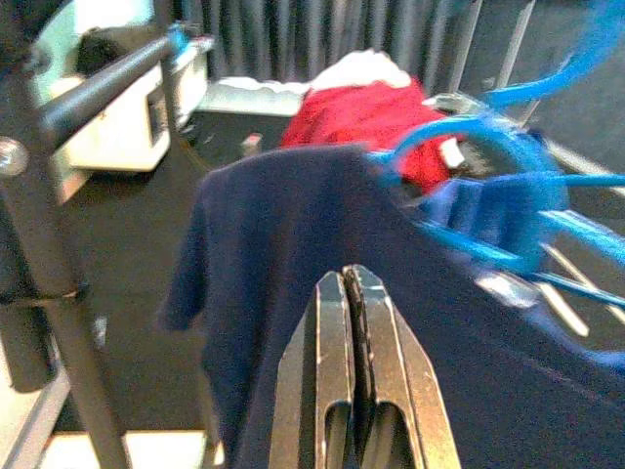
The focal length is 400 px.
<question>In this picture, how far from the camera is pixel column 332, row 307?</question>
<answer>8.6 cm</answer>
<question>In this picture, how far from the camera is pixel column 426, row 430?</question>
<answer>6.4 cm</answer>
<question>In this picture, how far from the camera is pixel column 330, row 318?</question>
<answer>8.3 cm</answer>
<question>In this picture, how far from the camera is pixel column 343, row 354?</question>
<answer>7.5 cm</answer>
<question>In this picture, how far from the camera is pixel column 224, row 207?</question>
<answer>26.7 cm</answer>
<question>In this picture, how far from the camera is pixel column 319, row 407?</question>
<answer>6.7 cm</answer>
